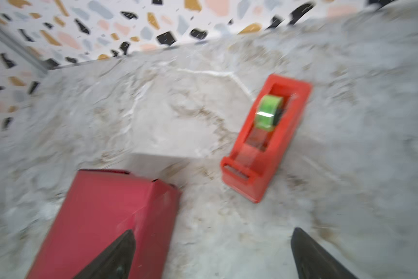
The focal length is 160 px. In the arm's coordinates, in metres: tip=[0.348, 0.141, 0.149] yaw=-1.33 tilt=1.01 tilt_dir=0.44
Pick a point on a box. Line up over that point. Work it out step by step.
Box: pixel (105, 226)
Where the gripper would land: (243, 238)
Offset right in the picture ≈ -0.141 m
Offset up in the picture ≈ 0.011 m
Picture right, in the arm's axes = (cos(yaw), sin(yaw)) = (cos(-1.33), sin(-1.33)) = (0.238, -0.971)
Picture up, in the arm's axes = (-sin(yaw), cos(yaw)) = (0.971, 0.238)
Move = offset right × picture right + offset up × picture up = -0.141 × (0.238, -0.971) + 0.011 × (0.971, 0.238) = (-0.023, 0.140) m
Goal = tip + move = (0.348, 0.141) + (-0.023, 0.140) = (0.325, 0.281) m
Length of the move = √((-0.023)² + 0.140²) = 0.142 m
Lined up already (within 0.02 m)? 0.142 ≥ 0.02, so no
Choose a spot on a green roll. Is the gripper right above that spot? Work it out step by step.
Green roll: pixel (269, 112)
Where the gripper would land: (243, 238)
Offset right in the picture ≈ 0.051 m
Offset up in the picture ≈ 0.121 m
Picture right, in the arm's axes = (cos(yaw), sin(yaw)) = (cos(-1.33), sin(-1.33)) = (0.238, -0.971)
Picture up, in the arm's axes = (-sin(yaw), cos(yaw)) = (0.971, 0.238)
Move = offset right × picture right + offset up × picture up = 0.051 × (0.238, -0.971) + 0.121 × (0.971, 0.238) = (0.130, -0.021) m
Goal = tip + move = (0.348, 0.141) + (0.130, -0.021) = (0.478, 0.120) m
Length of the move = √(0.130² + (-0.021)²) = 0.132 m
Lined up (within 0.02 m)? 0.132 ≥ 0.02, so no
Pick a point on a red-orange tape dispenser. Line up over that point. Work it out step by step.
Red-orange tape dispenser: pixel (263, 135)
Where the gripper would land: (243, 238)
Offset right in the picture ≈ 0.042 m
Offset up in the picture ≈ 0.100 m
Picture right, in the arm's axes = (cos(yaw), sin(yaw)) = (cos(-1.33), sin(-1.33)) = (0.238, -0.971)
Picture up, in the arm's axes = (-sin(yaw), cos(yaw)) = (0.971, 0.238)
Move = offset right × picture right + offset up × picture up = 0.042 × (0.238, -0.971) + 0.100 × (0.971, 0.238) = (0.107, -0.017) m
Goal = tip + move = (0.348, 0.141) + (0.107, -0.017) = (0.455, 0.124) m
Length of the move = √(0.107² + (-0.017)²) = 0.108 m
Lined up already (within 0.02 m)? 0.108 ≥ 0.02, so no
